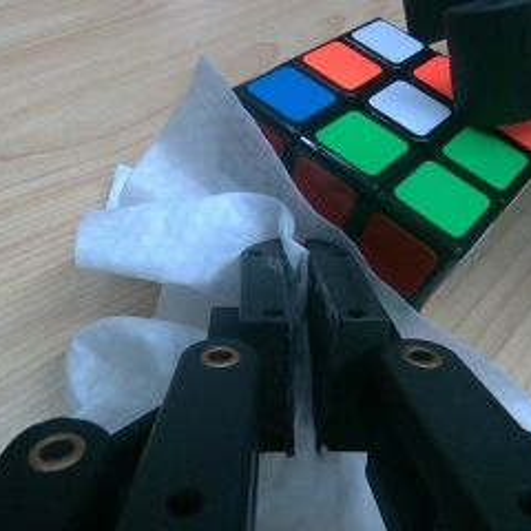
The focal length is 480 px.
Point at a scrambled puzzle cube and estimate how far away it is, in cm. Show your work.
Pixel: (412, 178)
Edges: (303, 55), (492, 219)
Size in the image = √((492 − 303)² + (219 − 55)²) = 250 px
True size ≈ 4.8 cm
Distance from the camera = focal length × true size / size in the image = 480 × 4.8 / 250 = 9.2 cm
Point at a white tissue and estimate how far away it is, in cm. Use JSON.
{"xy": [248, 204], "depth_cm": 9.3}
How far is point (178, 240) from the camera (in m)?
0.093
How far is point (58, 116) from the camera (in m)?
0.167
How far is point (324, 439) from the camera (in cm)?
7.7
